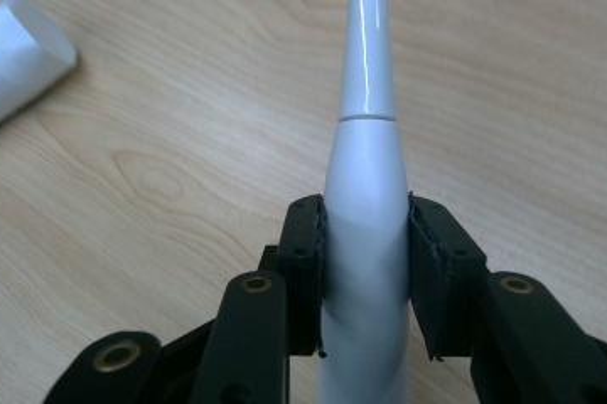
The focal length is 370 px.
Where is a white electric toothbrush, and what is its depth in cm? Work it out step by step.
Location: (363, 177)
Edge pixels: (323, 201), (408, 203)
Apparent span = sqrt((408 - 323)**2 + (203 - 201)**2) = 85 px
True span ~ 2.2 cm
Distance = focal length * true span / apparent span = 370 * 2.2 / 85 = 9.6 cm
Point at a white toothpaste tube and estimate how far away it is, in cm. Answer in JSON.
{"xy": [12, 64], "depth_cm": 17.4}
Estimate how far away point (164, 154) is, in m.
0.183
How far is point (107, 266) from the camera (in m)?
0.173
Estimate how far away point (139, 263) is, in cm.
17.1
